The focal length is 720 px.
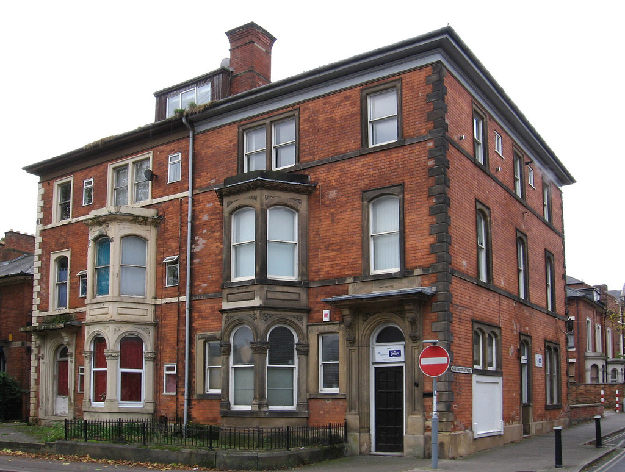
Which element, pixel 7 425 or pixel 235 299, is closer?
pixel 235 299

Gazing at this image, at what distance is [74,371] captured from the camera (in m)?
24.8

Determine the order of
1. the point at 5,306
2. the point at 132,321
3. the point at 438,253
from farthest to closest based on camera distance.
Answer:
the point at 5,306 > the point at 132,321 > the point at 438,253

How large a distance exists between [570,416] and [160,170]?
18.2 metres

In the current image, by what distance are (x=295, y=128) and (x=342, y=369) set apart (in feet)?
23.7

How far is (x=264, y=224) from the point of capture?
20.0m

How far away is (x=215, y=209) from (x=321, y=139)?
14.0 feet

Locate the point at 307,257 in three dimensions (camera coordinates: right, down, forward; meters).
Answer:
(-0.13, 0.59, 20.12)

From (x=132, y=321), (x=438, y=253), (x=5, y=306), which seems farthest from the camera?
(x=5, y=306)

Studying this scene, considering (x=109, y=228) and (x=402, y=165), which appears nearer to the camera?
(x=402, y=165)

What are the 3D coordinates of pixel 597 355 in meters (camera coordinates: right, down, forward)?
(20.22, 8.52, 50.81)

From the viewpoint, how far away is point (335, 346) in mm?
19250

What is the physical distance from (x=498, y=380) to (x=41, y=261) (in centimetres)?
1734

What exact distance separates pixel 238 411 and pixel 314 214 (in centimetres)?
580

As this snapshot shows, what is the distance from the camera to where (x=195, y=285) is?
2242cm

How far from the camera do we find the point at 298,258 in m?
20.1

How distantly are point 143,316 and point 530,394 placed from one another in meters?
12.8

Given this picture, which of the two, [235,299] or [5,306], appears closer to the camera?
[235,299]

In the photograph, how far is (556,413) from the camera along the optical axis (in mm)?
25828

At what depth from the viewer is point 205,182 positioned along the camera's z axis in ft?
75.2

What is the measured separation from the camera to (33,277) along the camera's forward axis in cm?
2797

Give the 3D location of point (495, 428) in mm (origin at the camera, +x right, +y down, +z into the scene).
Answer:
(5103, 5358, 19906)

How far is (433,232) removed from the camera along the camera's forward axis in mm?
17828
